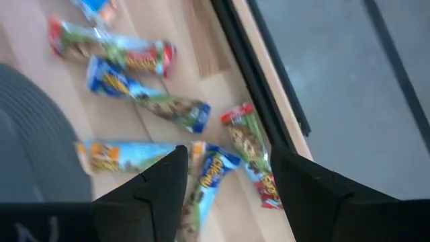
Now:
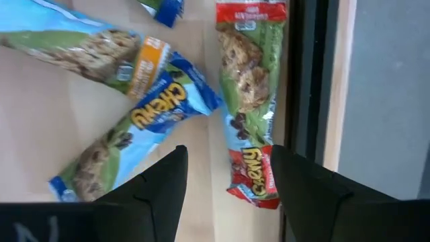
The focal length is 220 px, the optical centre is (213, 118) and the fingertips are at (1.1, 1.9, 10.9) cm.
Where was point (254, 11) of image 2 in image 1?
[238, 111]
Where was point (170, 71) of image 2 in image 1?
[210, 153]
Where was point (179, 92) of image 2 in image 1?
[218, 162]
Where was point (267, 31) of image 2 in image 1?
[247, 118]
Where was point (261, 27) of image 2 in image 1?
[244, 117]
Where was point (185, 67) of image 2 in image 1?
[216, 149]
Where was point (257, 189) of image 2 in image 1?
[276, 198]
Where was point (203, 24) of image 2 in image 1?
[216, 126]
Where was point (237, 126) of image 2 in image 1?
[252, 168]
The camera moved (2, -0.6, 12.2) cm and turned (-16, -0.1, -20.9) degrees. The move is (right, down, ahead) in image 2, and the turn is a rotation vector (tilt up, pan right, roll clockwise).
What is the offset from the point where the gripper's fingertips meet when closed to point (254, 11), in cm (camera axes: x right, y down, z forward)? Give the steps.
In image 1: (238, 111)
Lens distortion: small
Without the rotation = (238, 111) rotated by (16, 0.1, 20.9) degrees = (252, 59)
Disparity in y = 59 - 11 = 48 px
Pixels from centre = 59 - 118 = -59 px
Depth = (focal length * move down - pixels from centre * move ahead) / disparity = (220 * (-0.6) - (-59) * 12.2) / 48 = (-132 - (-719.8)) / 48 = 587.8 / 48 = 12.2 cm
Right of the camera = (x - centre x) * depth / focal length = (254 - 213) * 12.2 / 220 = 2.3 cm
Down from the camera = (y - centre y) * depth / focal length = (11 - 118) * 12.2 / 220 = -5.9 cm
Offset = (right, down, depth) - fingertips = (2.3, -5.9, 12.2) - (1.1, 1.9, 10.9) = (1.2, -7.8, 1.3) cm
Between the fingers? no
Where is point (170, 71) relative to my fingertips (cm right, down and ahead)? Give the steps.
In image 1: (210, 153)
Lens distortion: small
Without the rotation = (210, 153) rotated by (16, 0.1, 20.9) degrees = (209, 89)
Disparity in x = 209 - 170 = 39 px
Pixels from centre = 209 - 213 = -4 px
Depth = (focal length * move right - pixels from centre * move ahead) / disparity = (220 * 2 - (-4) * 12.2) / 39 = (440 - (-48.8)) / 39 = 488.8 / 39 = 12.5 cm
Right of the camera = (x - centre x) * depth / focal length = (170 - 213) * 12.5 / 220 = -2.4 cm
Down from the camera = (y - centre y) * depth / focal length = (71 - 118) * 12.5 / 220 = -2.7 cm
Offset = (right, down, depth) - fingertips = (-2.4, -2.7, 12.5) - (1.1, 1.9, 10.9) = (-3.5, -4.6, 1.6) cm
Between the fingers? no
